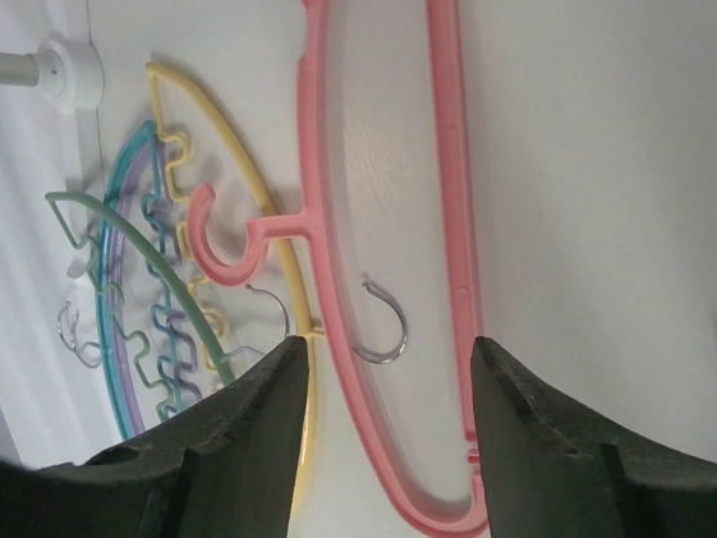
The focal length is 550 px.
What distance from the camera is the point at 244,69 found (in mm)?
382

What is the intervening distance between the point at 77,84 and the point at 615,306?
0.445 metres

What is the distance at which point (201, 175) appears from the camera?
42.9 centimetres

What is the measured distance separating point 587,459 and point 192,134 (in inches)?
16.12

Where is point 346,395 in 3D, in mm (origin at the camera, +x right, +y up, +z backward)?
(-7, -85, -370)

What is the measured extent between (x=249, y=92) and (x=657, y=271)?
0.280m

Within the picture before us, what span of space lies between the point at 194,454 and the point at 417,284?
26.5 centimetres

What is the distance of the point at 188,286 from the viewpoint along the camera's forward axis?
0.462m

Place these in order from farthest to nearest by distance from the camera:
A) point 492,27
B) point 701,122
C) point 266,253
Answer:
point 266,253, point 492,27, point 701,122

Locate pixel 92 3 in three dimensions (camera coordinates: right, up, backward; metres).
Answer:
(-0.216, 0.217, -0.468)

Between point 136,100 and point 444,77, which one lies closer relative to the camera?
point 444,77

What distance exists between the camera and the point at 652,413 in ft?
0.861

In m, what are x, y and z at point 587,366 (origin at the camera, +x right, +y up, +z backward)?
(0.119, -0.051, -0.278)

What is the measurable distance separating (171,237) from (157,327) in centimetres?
9.0

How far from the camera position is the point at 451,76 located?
0.287 m

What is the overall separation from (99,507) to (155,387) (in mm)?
521

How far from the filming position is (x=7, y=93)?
1.924 ft

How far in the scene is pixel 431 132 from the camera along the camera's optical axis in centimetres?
30.6

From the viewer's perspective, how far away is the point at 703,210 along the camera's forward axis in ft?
0.764

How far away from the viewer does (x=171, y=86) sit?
1.407 feet

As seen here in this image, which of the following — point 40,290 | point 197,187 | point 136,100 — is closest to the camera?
point 197,187

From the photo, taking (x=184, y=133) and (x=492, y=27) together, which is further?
(x=184, y=133)

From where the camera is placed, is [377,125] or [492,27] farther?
[377,125]
